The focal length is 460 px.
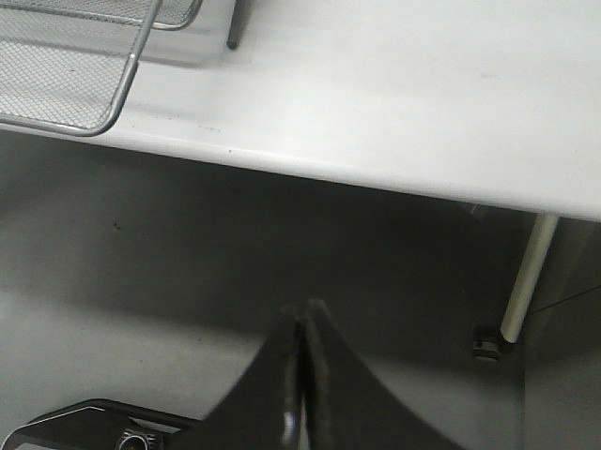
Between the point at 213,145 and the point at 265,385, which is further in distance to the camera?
the point at 213,145

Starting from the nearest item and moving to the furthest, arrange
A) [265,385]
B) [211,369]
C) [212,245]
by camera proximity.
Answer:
[265,385] < [211,369] < [212,245]

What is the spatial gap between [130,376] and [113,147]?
756 millimetres

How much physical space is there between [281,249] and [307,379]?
1.032 metres

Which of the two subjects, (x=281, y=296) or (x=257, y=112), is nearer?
(x=257, y=112)

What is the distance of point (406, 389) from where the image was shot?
991 millimetres

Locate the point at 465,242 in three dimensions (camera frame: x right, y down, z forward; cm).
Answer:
(40.1, 6.8, 110.9)

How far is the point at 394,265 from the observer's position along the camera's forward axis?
109.2cm

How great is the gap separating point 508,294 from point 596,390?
0.402 metres

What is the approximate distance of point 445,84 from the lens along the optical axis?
434 millimetres

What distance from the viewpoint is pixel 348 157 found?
1.327 feet

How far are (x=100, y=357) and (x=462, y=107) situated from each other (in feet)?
3.099

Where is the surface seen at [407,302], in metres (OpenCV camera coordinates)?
(0.251, 0.202, 1.060)

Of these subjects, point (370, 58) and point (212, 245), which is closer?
point (370, 58)

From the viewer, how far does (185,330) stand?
1.057 meters

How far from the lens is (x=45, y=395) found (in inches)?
39.48

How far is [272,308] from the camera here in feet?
3.513

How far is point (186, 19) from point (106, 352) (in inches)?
34.11

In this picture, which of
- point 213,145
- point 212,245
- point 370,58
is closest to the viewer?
point 213,145

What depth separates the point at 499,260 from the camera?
109.3cm

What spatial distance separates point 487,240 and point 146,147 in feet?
3.019

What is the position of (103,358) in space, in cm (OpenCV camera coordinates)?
(-43.0, 32.1, 103.5)

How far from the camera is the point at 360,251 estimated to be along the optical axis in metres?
1.108
